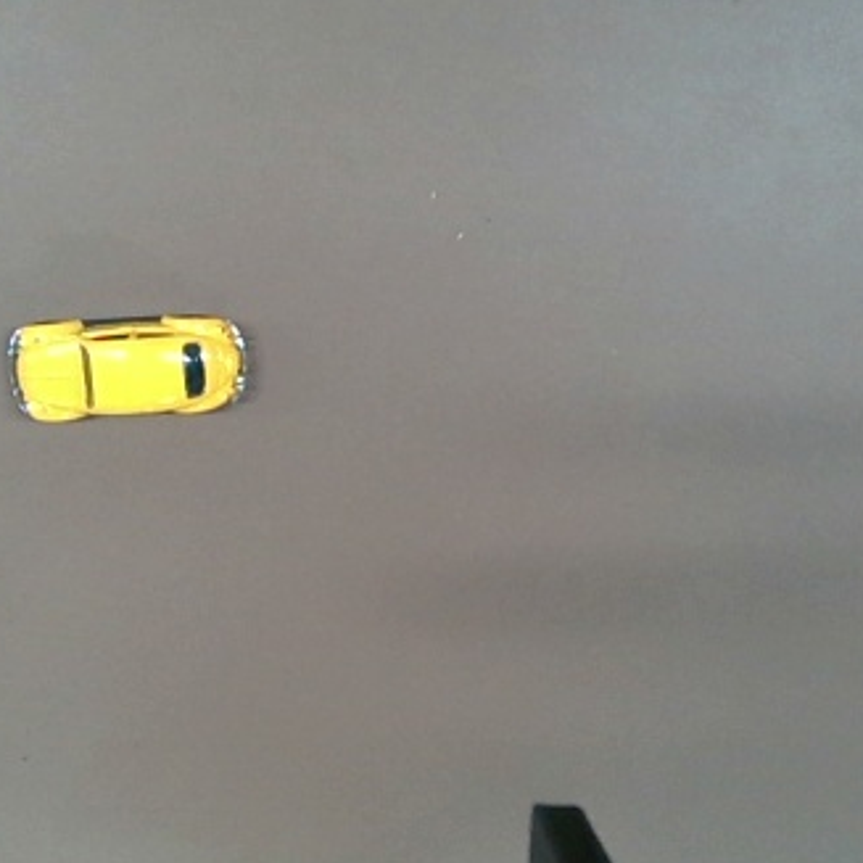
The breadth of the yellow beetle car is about 0.044 m.
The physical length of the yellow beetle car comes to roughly 0.111 m.
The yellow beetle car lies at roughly 0.468 m from the camera.
